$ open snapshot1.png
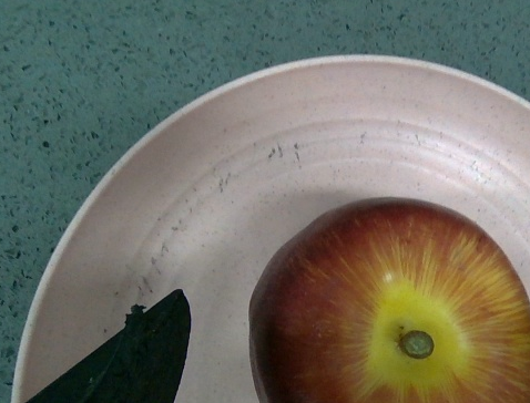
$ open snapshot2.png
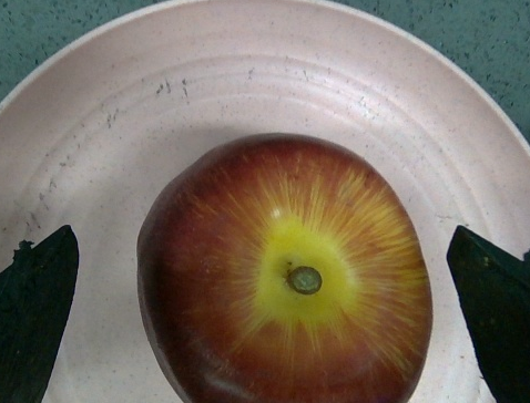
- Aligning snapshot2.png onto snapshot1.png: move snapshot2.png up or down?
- down
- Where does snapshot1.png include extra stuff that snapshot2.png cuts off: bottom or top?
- top
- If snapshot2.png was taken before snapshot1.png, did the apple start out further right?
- no
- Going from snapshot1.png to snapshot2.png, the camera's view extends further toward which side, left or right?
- right
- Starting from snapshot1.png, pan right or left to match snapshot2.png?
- right
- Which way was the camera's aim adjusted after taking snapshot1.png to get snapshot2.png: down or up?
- down
